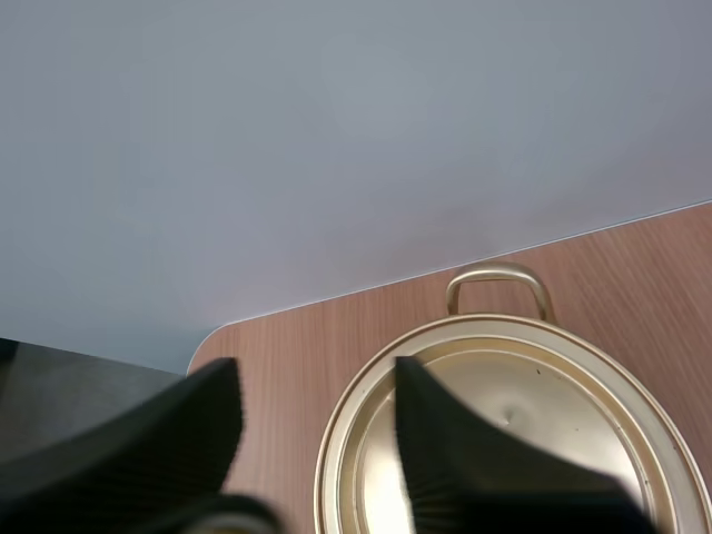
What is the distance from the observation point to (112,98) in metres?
0.163

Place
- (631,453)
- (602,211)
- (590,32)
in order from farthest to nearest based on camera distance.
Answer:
(602,211) → (631,453) → (590,32)

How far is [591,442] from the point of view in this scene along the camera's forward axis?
0.619ft

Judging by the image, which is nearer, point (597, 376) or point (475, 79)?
point (475, 79)

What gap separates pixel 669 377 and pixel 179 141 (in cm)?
28.5

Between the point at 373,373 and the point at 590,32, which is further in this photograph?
the point at 373,373

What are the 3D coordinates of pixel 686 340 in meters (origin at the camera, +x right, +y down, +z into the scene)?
(0.187, 0.043, 0.247)

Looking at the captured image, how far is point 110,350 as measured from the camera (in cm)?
43.2

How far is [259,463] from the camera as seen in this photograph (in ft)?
1.062

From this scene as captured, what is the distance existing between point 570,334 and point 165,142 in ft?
0.670

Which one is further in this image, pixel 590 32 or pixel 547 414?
pixel 547 414

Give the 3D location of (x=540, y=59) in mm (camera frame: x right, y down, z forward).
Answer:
(68, -80, 166)

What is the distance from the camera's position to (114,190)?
0.210 metres

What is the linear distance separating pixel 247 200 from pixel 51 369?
6.465 ft

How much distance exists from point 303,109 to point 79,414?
1812 mm

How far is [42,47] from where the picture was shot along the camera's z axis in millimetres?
143

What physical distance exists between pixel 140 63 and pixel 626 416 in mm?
239

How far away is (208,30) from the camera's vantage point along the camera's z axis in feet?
0.470

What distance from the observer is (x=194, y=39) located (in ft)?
0.477

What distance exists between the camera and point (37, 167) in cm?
19.1

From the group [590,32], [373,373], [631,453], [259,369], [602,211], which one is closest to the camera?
[590,32]

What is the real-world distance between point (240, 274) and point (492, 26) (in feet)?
0.730

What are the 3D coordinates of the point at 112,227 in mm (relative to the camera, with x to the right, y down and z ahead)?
(-140, -22, 239)
